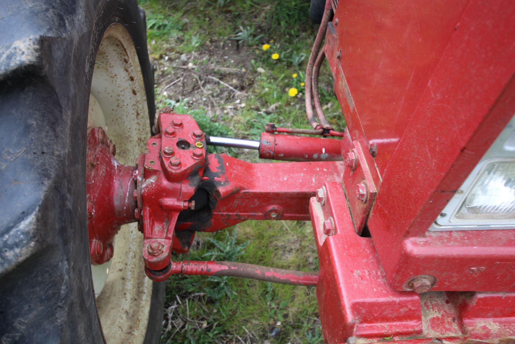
[request] Calculate the distance from the dried twig at 227,85 to the surface at 280,276. [inches]
[reply] 42.8
[request] The chrome piston rod further away than the dried twig at 227,85? True or false?
[reply] False.
[request] How much distance separates the camera from the surface at 35,20, in inches?
[reply] 31.6
[request] Please tell me whether the surface at 280,276 or the surface at 5,59 is farther from the camera.
[reply] surface at 280,276
